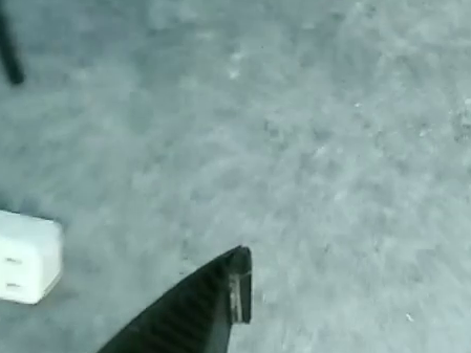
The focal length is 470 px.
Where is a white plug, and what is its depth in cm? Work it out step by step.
Pixel: (3, 255)
Edge pixels: (3, 211), (3, 299)
Size in pixels = 299 − 211 = 88 px
Actual size ≈ 3.4 cm
Distance = focal length × actual size / size in pixels = 470 × 3.4 / 88 = 18.2 cm
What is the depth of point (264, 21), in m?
0.165
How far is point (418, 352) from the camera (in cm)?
22.1
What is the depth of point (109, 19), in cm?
16.4
